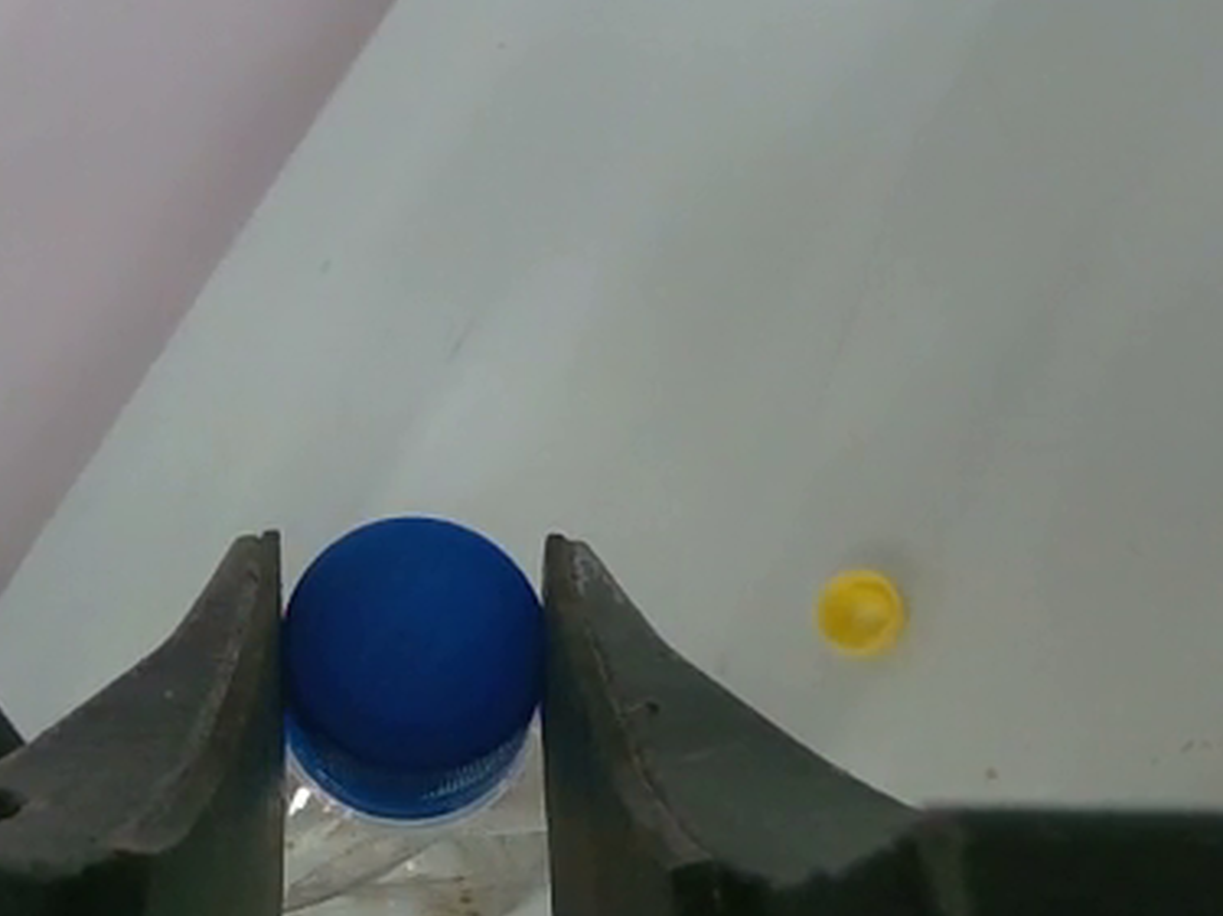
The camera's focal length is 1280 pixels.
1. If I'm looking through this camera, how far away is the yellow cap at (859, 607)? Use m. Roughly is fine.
0.45 m.
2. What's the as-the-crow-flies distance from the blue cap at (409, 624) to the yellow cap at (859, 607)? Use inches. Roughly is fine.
14 in.
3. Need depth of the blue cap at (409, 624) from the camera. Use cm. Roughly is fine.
13 cm.
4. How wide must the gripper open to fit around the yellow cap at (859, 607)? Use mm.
30 mm.
